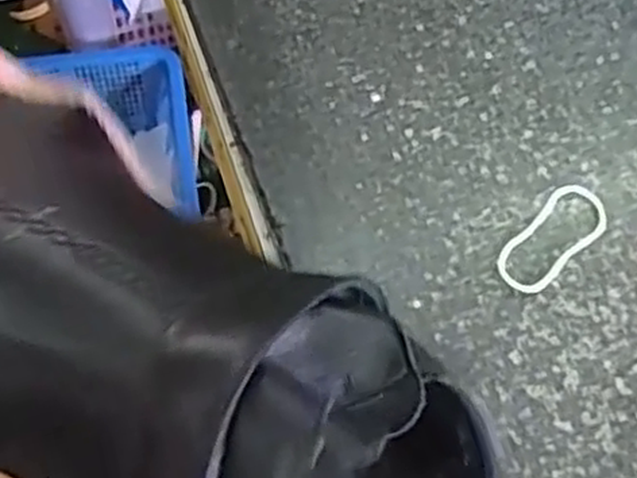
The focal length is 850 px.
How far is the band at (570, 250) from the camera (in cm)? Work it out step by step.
Edge pixels: (505, 284), (596, 194)
Actual size ≈ 4.7 cm
Size in the image = √((596 − 505)² + (284 − 194)²) = 128 px
Depth = focal length × actual size / size in the image = 850 × 4.7 / 128 = 31.2 cm
